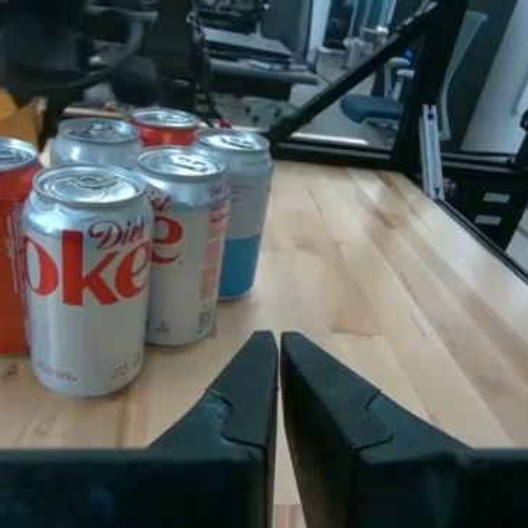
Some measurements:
A horizontal scan of the image sees the red can at pixel 167,125 before the soda can at pixel 87,213. At which edge, left or right, does the scan finish?
=> left
Which side edge of the image does the red can at pixel 167,125 fail to be nearer to than the soda can at pixel 87,213, right or left?
=> left
If you crop this photo a little at a time from the bottom edge, which of the red can at pixel 167,125 or the soda can at pixel 87,213 gets cut off first?
=> the soda can
